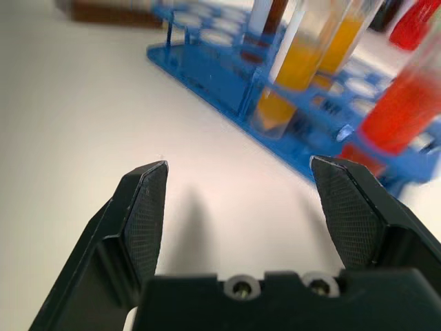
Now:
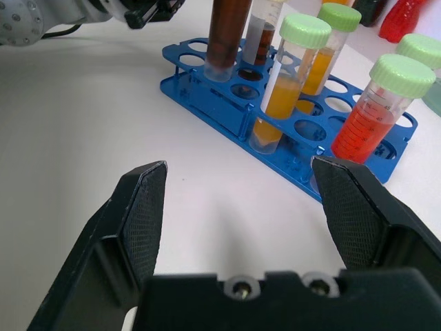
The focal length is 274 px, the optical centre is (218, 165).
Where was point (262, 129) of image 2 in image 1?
[268, 107]
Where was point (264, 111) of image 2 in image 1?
[274, 80]
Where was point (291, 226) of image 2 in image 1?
[302, 228]
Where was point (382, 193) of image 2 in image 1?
on the gripper
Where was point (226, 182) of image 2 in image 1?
[219, 166]
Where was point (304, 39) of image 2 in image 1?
out of view
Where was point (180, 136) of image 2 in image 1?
[166, 107]
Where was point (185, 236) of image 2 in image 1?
hidden
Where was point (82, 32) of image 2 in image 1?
out of view
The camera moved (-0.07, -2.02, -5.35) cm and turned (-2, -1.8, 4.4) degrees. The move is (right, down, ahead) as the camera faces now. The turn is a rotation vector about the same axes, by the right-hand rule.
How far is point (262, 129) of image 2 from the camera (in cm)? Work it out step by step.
Match in image 1: (268, 107)
Lens distortion: small
With the camera's turn undone = (268, 107) rotated by (2, 1.8, -4.4) degrees = (272, 92)
Disparity in y = 92 − 129 = -37 px
Pixels from centre = 92 − 165 = -73 px
Depth = (focal length × move down − pixels from centre × move ahead) ÷ disparity = (274 × (-2.02) − (-73) × (-5.35)) ÷ (-37) = (-553.48 − 390.55) ÷ (-37) = -944.03 ÷ (-37) = 25.5 cm
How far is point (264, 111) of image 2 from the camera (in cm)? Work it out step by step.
Match in image 1: (274, 80)
Lens distortion: small
With the camera's turn undone = (274, 80) rotated by (2, 1.8, -4.4) degrees = (277, 64)
Disparity in y = 64 − 111 = -47 px
Pixels from centre = 64 − 165 = -101 px
Depth = (focal length × move down − pixels from centre × move ahead) ÷ disparity = (274 × (-2.02) − (-101) × (-5.35)) ÷ (-47) = (-553.48 − 540.35) ÷ (-47) = -1093.83 ÷ (-47) = 23.3 cm
